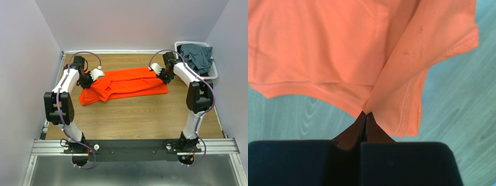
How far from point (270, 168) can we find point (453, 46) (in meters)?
0.203

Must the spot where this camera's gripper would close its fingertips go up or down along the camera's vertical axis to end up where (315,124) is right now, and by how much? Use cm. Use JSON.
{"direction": "down", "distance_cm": 3.7}

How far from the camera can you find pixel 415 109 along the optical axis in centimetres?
22.5

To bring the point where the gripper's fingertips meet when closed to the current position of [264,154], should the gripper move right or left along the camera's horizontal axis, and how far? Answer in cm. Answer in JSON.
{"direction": "left", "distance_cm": 1.7}

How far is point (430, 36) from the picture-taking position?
16.6 centimetres

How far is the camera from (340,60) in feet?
0.701

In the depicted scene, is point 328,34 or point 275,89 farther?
point 275,89

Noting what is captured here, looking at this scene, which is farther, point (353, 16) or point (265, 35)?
point (265, 35)

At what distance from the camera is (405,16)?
18.2 centimetres

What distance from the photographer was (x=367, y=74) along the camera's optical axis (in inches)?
8.55

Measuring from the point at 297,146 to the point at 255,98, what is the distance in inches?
11.55

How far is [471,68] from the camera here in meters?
0.203

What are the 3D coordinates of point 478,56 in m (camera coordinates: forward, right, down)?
(0.195, 0.137, -0.050)

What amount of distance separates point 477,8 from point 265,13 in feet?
0.857

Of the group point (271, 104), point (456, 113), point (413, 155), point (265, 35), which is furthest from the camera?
point (271, 104)

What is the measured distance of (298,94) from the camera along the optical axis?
240 mm

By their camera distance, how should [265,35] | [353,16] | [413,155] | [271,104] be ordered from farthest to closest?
[271,104]
[265,35]
[353,16]
[413,155]

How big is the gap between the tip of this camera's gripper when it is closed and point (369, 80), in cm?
8.0

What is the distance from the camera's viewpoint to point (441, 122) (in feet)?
0.810

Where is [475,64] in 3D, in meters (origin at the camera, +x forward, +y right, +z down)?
(0.201, 0.137, -0.040)

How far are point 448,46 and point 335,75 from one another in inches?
6.03

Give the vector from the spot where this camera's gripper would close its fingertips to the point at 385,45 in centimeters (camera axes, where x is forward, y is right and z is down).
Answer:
(4.8, 2.1, -8.1)

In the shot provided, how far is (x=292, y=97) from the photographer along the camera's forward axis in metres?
0.251

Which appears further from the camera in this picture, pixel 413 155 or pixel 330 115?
pixel 330 115

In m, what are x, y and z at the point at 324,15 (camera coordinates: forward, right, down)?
(0.190, -0.062, -0.100)

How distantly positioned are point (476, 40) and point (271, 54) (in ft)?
0.902

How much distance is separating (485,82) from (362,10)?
0.192 metres
